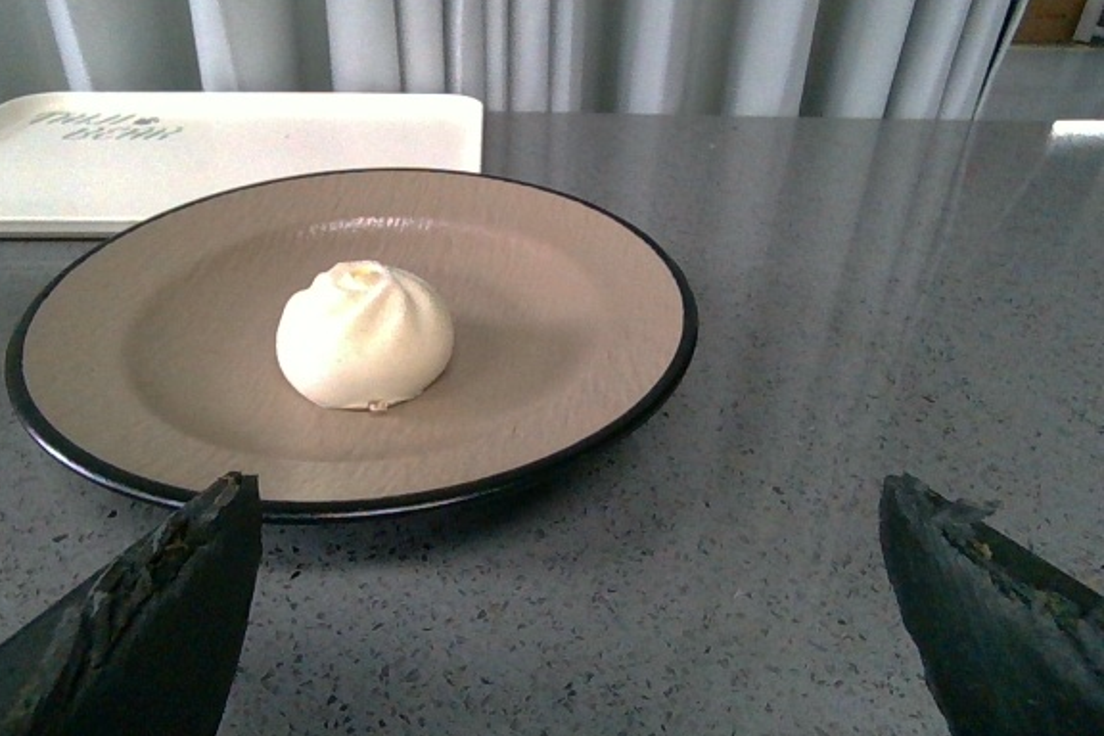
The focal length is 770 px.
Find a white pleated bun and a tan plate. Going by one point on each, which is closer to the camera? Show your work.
White pleated bun: at (367, 338), depth: about 23.6 cm
Tan plate: at (568, 280), depth: about 30.1 cm
Depths: 23.6 < 30.1
Closer: white pleated bun
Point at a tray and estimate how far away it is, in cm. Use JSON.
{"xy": [110, 165], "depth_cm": 52.4}
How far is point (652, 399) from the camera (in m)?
0.208
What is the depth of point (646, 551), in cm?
22.6
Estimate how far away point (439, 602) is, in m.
0.209
